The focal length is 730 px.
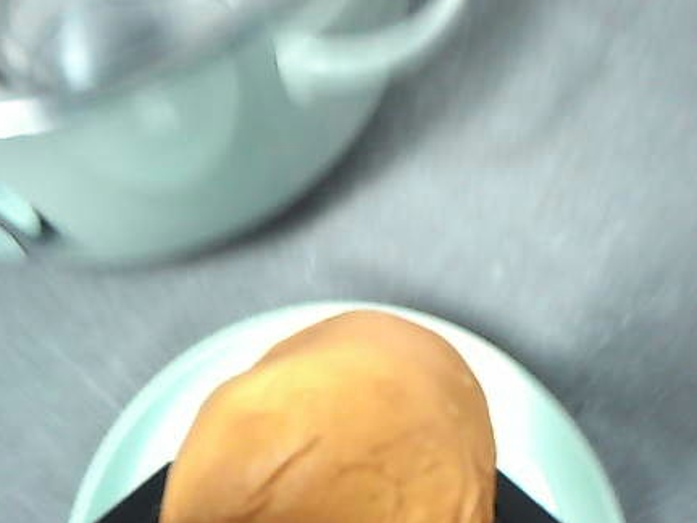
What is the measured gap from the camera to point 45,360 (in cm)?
30.8

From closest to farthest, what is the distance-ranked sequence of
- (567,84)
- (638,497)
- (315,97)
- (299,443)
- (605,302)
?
(299,443) → (315,97) → (638,497) → (605,302) → (567,84)

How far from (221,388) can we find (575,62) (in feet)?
0.937

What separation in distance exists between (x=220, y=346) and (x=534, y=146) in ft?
0.531

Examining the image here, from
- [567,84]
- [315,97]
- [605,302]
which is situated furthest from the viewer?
[567,84]

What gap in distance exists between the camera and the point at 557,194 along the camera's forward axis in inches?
12.58

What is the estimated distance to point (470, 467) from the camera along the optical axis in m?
0.090

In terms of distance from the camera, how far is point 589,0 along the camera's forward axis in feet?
1.138

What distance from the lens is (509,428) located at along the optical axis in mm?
278

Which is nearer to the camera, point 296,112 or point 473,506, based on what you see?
point 473,506

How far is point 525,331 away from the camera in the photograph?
302 mm

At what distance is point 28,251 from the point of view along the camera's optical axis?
25.8cm

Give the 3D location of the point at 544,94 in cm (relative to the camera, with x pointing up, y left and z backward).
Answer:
(7.4, -8.7, -33.4)

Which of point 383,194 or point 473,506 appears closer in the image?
point 473,506

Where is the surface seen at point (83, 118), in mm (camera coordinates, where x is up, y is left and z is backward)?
(39, 72, -200)

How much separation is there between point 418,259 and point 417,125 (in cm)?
6.3

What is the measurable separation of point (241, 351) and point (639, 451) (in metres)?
0.160

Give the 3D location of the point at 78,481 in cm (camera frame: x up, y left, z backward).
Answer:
(-9.1, 11.1, -29.2)

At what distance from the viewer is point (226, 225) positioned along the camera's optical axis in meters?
0.281

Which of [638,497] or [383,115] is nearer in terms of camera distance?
[638,497]

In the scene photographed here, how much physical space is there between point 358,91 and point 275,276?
0.089 m

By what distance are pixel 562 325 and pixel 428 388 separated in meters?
0.224

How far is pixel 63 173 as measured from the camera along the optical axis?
0.219 m
